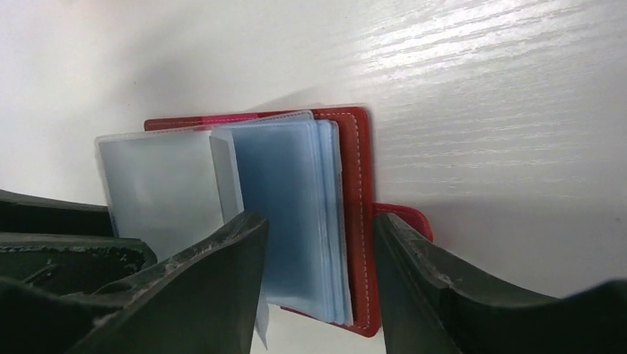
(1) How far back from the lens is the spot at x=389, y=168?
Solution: 159 mm
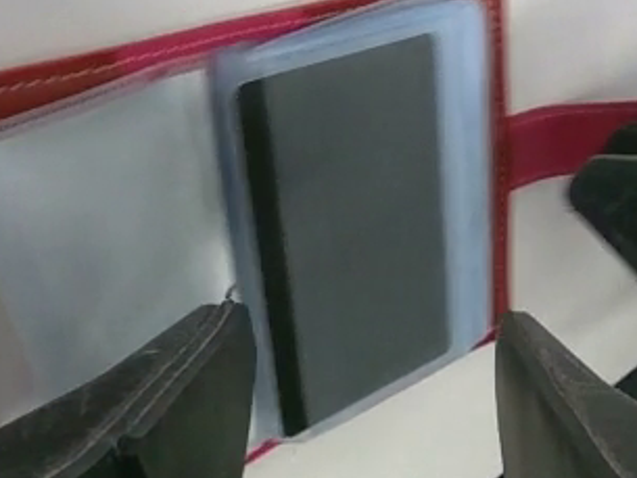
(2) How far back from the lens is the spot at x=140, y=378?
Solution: 108 mm
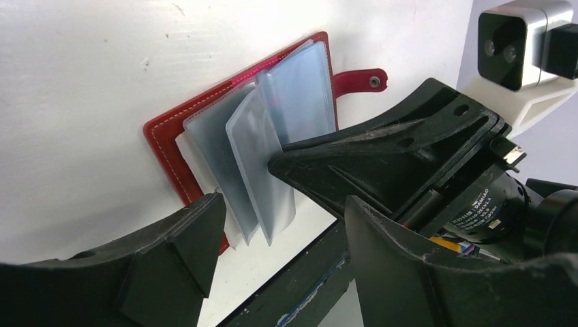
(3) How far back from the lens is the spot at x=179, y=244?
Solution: 92 mm
